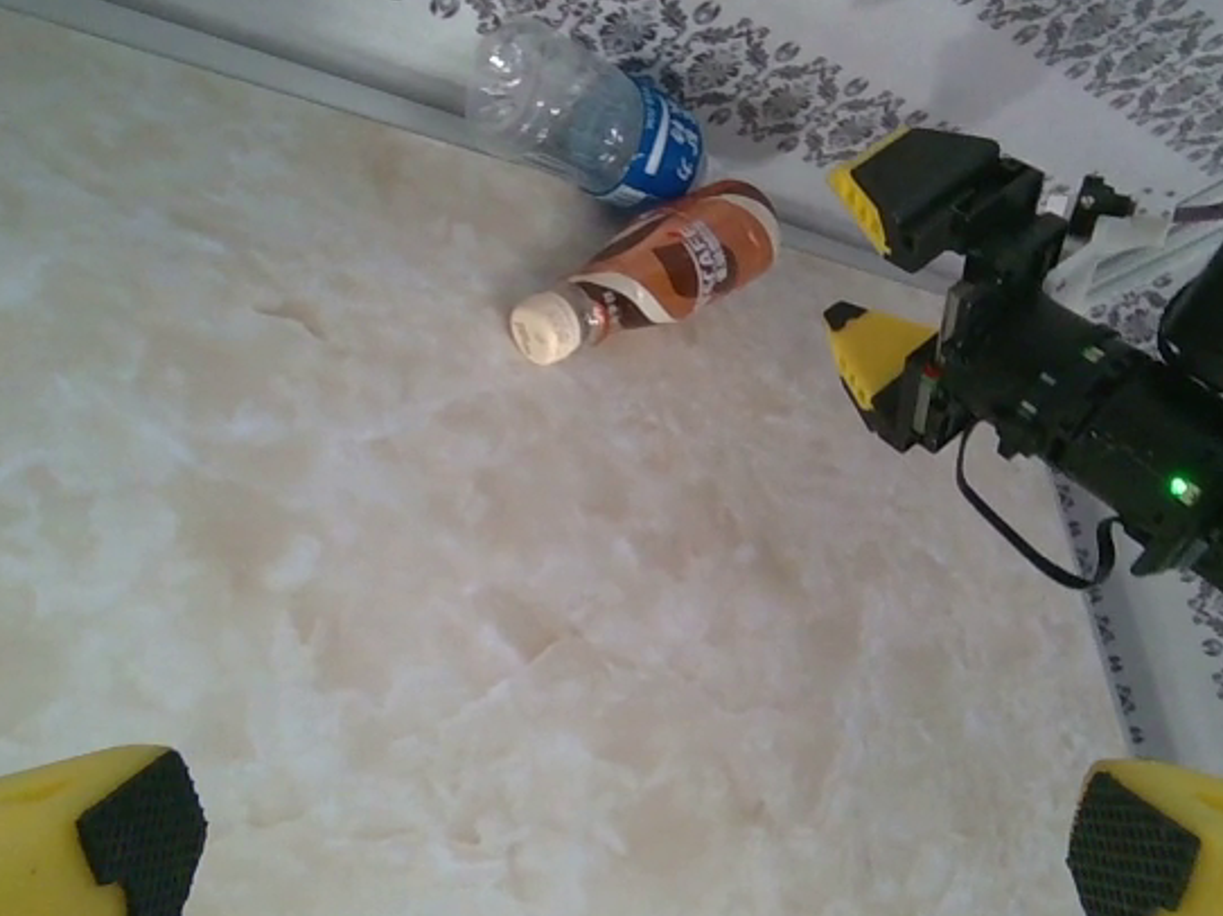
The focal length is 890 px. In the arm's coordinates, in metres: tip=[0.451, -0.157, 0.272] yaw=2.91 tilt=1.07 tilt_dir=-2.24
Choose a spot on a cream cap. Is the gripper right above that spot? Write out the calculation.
Cream cap: pixel (547, 328)
Where the gripper would land: (137, 868)
Offset right in the picture ≈ 0.114 m
Offset up in the picture ≈ 0.234 m
Picture right, in the arm's axes = (cos(yaw), sin(yaw)) = (cos(2.91), sin(2.91)) = (-0.973, 0.230)
Picture up, in the arm's axes = (-sin(yaw), cos(yaw)) = (-0.230, -0.973)
Move = offset right * picture right + offset up * picture up = 0.114 * (-0.973, 0.230) + 0.234 * (-0.230, -0.973) = (-0.165, -0.201) m
Target = tip + move = (0.451, -0.157) + (-0.165, -0.201) = (0.286, -0.358) m
Distance to move = sqrt((-0.165)^2 + (-0.201)^2) = 0.260 m
Lined up (within 0.02 m)? 0.260 >= 0.02, so no
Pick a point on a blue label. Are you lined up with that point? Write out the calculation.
Blue label: pixel (662, 147)
Where the gripper would land: (137, 868)
Offset right in the picture ≈ 0.157 m
Offset up in the picture ≈ 0.347 m
Picture right, in the arm's axes = (cos(yaw), sin(yaw)) = (cos(2.91), sin(2.91)) = (-0.973, 0.230)
Picture up, in the arm's axes = (-sin(yaw), cos(yaw)) = (-0.230, -0.973)
Move = offset right * picture right + offset up * picture up = 0.157 * (-0.973, 0.230) + 0.347 * (-0.230, -0.973) = (-0.233, -0.302) m
Target = tip + move = (0.451, -0.157) + (-0.233, -0.302) = (0.218, -0.459) m
Distance to move = sqrt((-0.233)^2 + (-0.302)^2) = 0.381 m
Lined up (within 0.02 m)? 0.381 >= 0.02, so no
